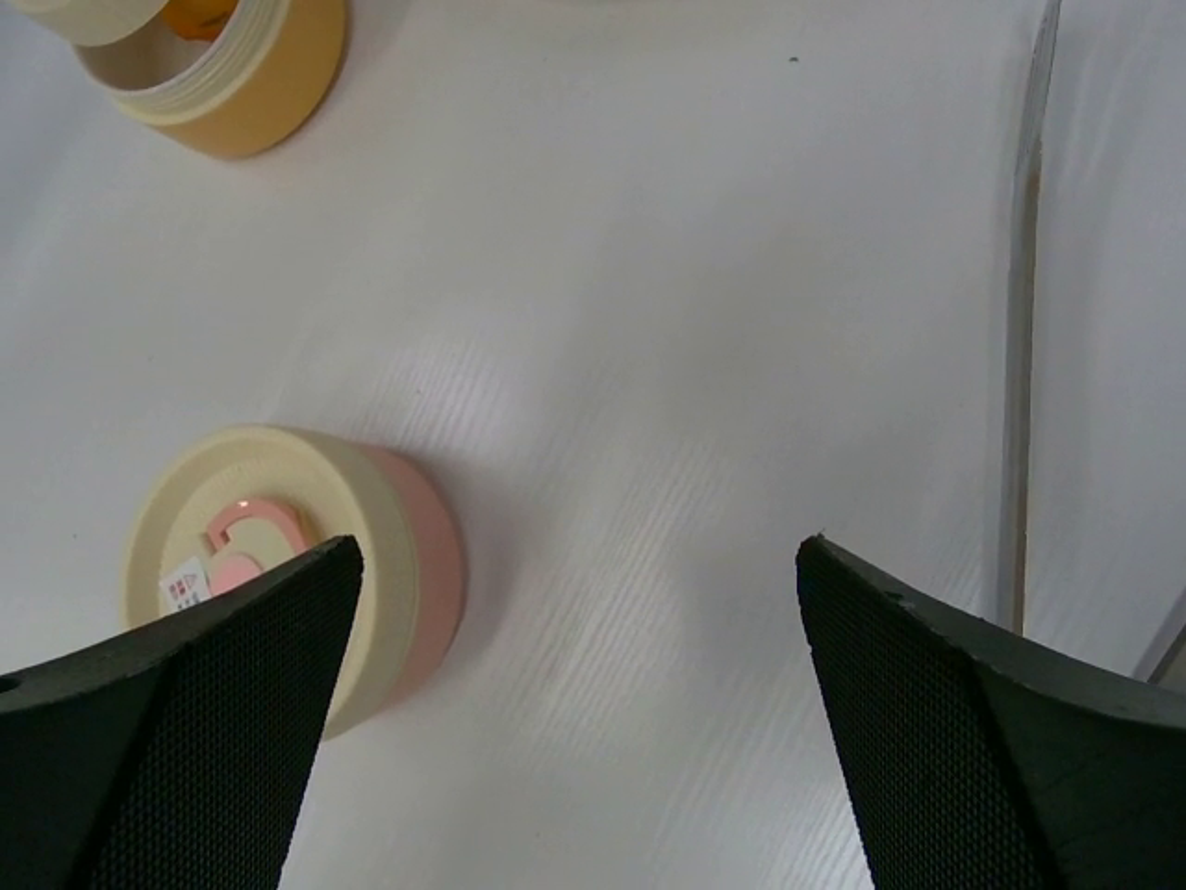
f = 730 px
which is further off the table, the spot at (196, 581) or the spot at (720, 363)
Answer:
The spot at (196, 581)
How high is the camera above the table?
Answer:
260mm
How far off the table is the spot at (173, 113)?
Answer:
42mm
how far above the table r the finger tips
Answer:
119mm
